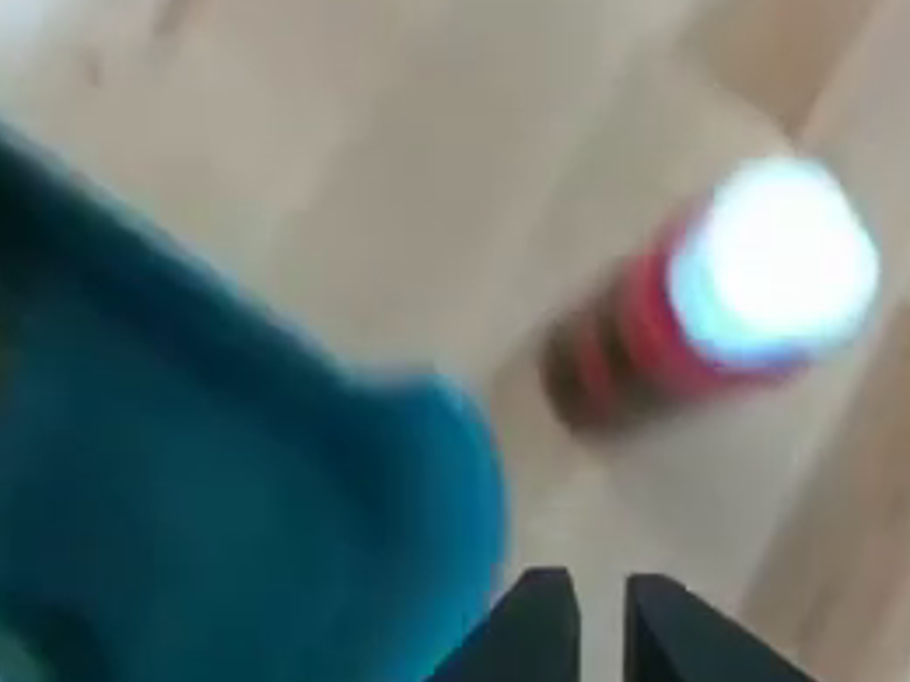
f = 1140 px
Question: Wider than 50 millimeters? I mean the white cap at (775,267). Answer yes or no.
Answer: No.

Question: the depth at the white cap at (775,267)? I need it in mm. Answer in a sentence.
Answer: The white cap at (775,267) lies at roughly 167 millimeters from the camera.

